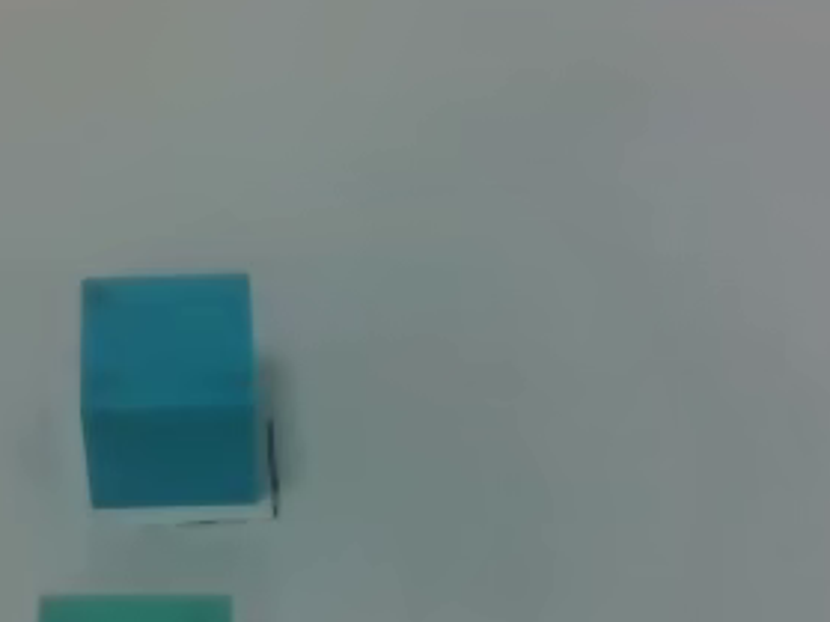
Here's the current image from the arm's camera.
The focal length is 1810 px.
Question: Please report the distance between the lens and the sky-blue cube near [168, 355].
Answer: About 416 mm.

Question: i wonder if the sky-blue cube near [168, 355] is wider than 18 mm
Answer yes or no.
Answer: Yes.

